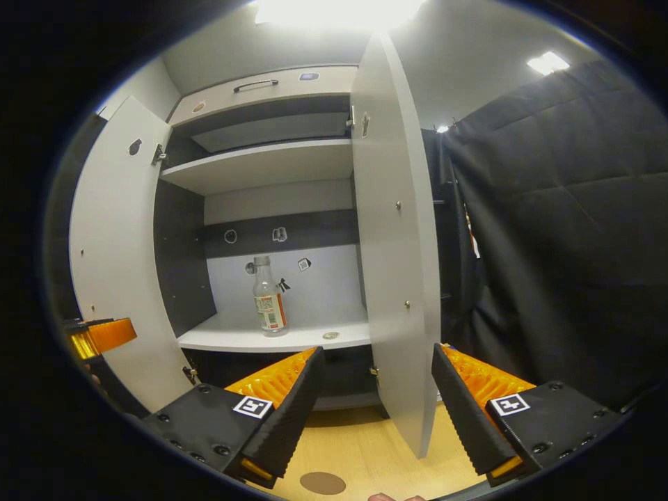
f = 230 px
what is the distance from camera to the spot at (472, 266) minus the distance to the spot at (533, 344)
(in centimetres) Around 42.6 centimeters.
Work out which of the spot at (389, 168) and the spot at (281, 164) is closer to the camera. The spot at (389, 168).
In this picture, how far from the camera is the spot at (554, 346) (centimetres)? Around 43.0 centimeters.
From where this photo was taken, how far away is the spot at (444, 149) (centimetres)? Around 111.0 centimeters.
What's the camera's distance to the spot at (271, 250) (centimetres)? Around 67.9 centimeters.
